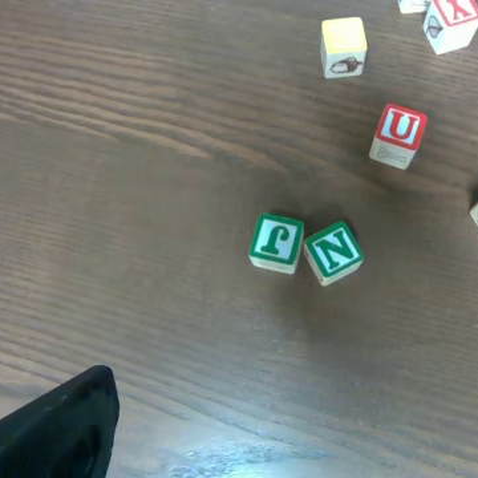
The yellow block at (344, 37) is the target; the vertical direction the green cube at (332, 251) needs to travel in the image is up.
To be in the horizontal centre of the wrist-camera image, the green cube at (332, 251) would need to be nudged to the left.
